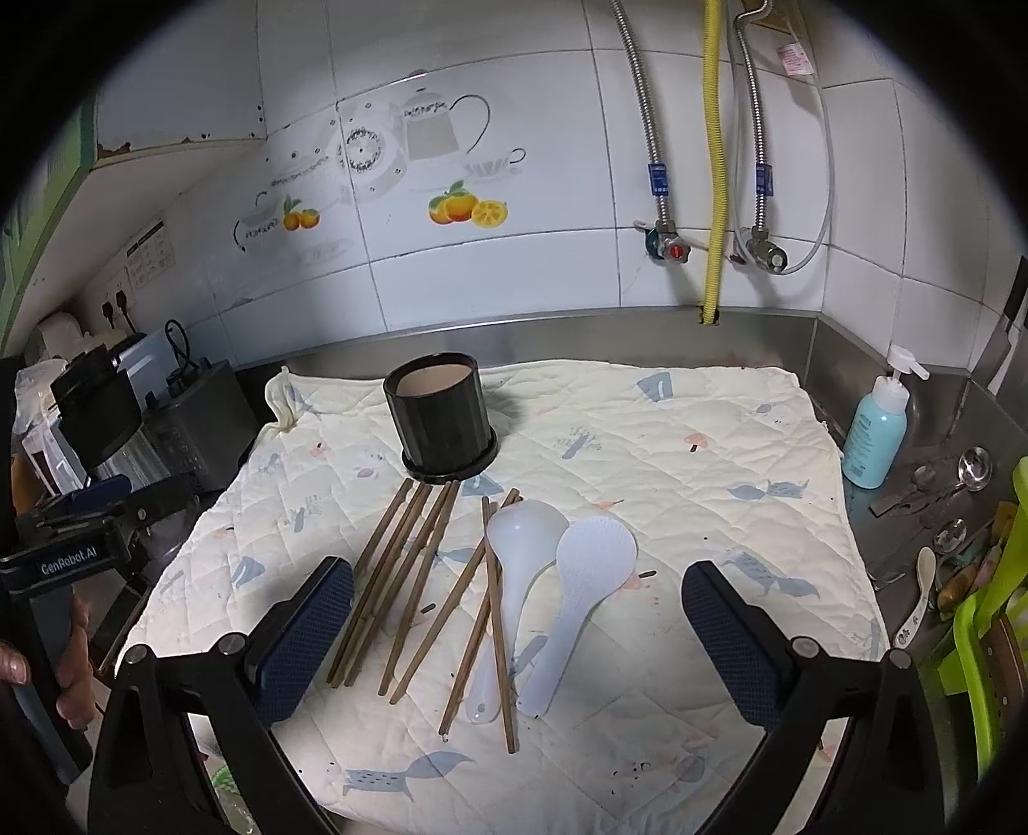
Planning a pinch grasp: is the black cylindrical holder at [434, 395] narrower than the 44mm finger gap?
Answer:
Nope.
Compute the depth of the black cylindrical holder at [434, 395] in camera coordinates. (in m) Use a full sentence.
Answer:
The z-distance from the camera to the black cylindrical holder at [434, 395] is 0.368m.
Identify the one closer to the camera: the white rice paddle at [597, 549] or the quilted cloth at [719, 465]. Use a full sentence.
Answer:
In this photo, of the white rice paddle at [597, 549] and the quilted cloth at [719, 465], the one closer to the camera is the white rice paddle.
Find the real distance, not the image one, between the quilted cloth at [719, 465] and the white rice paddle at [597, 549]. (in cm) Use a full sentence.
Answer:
The quilted cloth at [719, 465] and the white rice paddle at [597, 549] are 17.2cm apart.
